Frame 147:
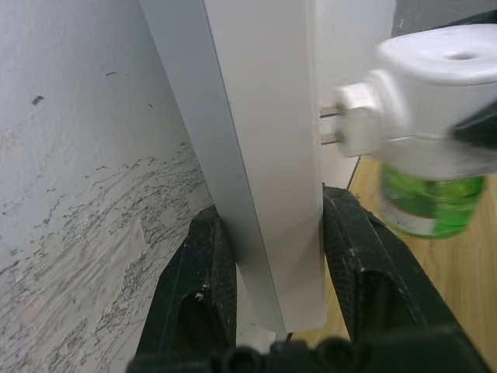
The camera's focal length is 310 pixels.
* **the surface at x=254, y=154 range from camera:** 70 millimeters
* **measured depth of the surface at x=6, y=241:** 67 millimeters
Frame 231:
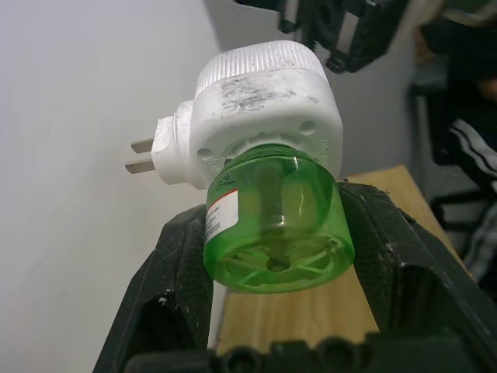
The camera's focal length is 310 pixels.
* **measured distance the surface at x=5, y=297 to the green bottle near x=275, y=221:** 198 millimeters
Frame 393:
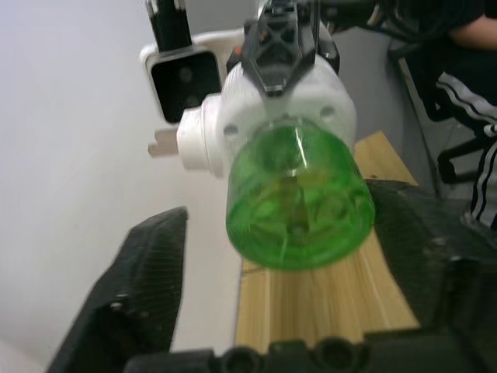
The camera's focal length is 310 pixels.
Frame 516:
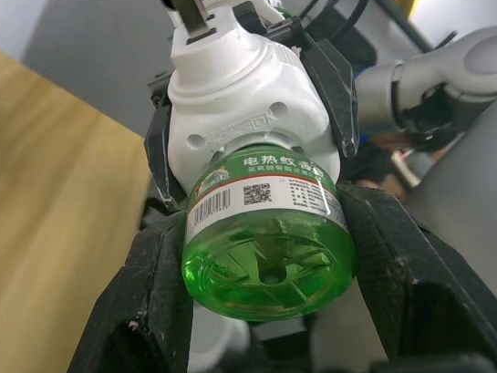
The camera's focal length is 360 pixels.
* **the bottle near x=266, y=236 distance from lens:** 76 millimeters
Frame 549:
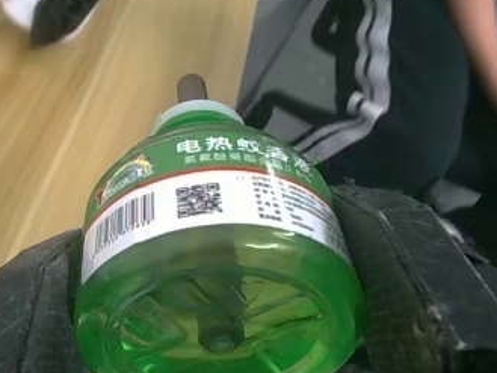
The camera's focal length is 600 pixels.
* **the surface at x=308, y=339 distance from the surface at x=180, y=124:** 49 millimeters
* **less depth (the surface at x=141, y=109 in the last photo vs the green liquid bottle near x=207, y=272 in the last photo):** The green liquid bottle near x=207, y=272 in the last photo
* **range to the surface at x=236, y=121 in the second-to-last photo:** 108 millimeters
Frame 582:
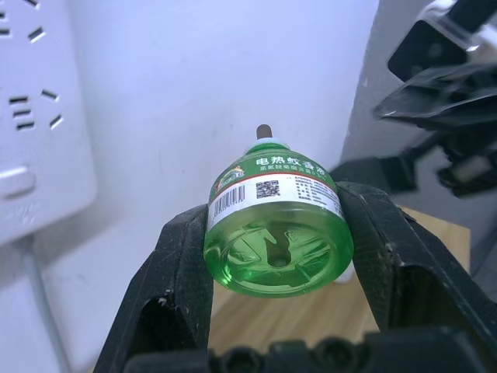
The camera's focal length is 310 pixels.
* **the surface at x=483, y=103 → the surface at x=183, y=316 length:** 136 millimeters
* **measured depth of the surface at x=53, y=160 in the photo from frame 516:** 394 millimeters
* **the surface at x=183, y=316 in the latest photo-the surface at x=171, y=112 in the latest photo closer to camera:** The surface at x=183, y=316 in the latest photo
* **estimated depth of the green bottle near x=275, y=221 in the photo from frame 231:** 69 millimeters
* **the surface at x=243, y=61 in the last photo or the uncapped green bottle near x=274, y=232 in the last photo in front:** The uncapped green bottle near x=274, y=232 in the last photo
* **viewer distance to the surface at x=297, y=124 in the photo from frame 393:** 108 millimeters
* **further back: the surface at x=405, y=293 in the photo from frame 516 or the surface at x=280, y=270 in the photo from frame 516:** The surface at x=280, y=270 in the photo from frame 516
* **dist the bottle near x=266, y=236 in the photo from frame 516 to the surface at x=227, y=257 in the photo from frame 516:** 10 millimeters
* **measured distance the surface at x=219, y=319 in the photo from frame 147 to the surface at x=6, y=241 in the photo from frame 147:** 50 millimeters
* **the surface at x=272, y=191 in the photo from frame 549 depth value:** 85 millimeters
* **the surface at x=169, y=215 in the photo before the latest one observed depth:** 81 millimeters
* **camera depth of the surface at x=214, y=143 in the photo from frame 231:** 93 millimeters
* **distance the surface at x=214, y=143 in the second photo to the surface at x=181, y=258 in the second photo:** 38 millimeters
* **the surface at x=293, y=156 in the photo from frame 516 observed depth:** 92 millimeters
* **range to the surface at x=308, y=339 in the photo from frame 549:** 92 millimeters
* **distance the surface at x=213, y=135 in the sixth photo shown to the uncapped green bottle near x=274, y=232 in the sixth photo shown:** 266 millimeters
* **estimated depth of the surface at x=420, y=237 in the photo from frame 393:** 70 millimeters
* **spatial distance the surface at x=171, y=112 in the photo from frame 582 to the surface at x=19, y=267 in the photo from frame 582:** 162 millimeters
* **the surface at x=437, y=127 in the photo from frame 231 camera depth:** 844 millimeters
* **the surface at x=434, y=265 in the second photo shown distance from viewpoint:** 61 millimeters
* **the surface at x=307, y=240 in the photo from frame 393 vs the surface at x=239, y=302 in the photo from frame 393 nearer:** The surface at x=307, y=240 in the photo from frame 393
